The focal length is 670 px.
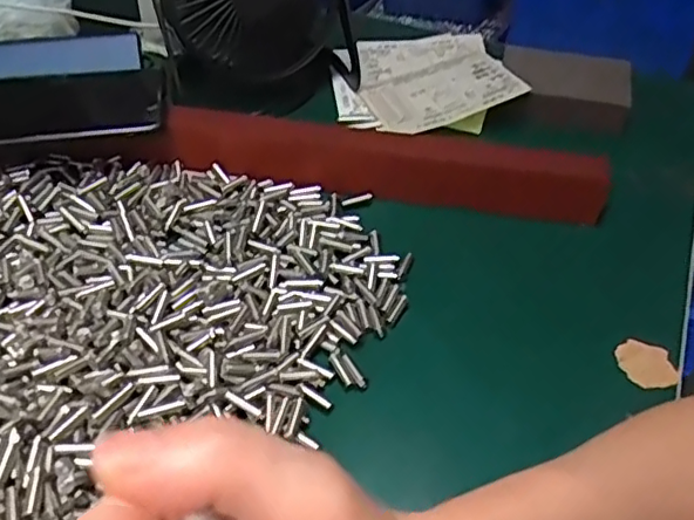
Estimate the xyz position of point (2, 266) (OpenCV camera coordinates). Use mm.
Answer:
(-197, 4, 384)

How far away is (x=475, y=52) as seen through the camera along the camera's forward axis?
0.545 meters

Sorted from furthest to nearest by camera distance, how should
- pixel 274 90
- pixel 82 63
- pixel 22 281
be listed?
pixel 274 90
pixel 82 63
pixel 22 281

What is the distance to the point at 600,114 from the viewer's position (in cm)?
48.1

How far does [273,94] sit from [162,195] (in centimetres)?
17.4

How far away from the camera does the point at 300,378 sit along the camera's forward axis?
1.084 feet

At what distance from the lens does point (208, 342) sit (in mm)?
343

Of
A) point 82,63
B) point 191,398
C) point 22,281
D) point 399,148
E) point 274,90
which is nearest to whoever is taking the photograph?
point 191,398

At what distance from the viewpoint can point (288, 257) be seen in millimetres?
393

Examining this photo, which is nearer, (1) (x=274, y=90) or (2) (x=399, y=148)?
(2) (x=399, y=148)

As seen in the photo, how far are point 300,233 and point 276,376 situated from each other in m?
0.104

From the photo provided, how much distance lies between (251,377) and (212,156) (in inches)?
7.33

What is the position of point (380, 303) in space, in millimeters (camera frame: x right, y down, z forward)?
(19, 24, 374)

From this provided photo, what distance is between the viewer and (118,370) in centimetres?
32.3

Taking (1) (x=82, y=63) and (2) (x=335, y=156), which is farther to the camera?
(1) (x=82, y=63)

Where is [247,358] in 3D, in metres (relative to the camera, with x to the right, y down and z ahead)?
(-0.050, 0.050, 0.337)

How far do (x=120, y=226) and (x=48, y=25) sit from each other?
23.4 cm

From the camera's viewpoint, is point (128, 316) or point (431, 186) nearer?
point (128, 316)

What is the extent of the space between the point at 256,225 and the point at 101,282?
0.093 m

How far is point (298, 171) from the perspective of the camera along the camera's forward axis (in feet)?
1.485

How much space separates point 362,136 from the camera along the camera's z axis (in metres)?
0.432

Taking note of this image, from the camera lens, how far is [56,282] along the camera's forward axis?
374 millimetres

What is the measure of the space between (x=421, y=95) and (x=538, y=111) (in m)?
0.088
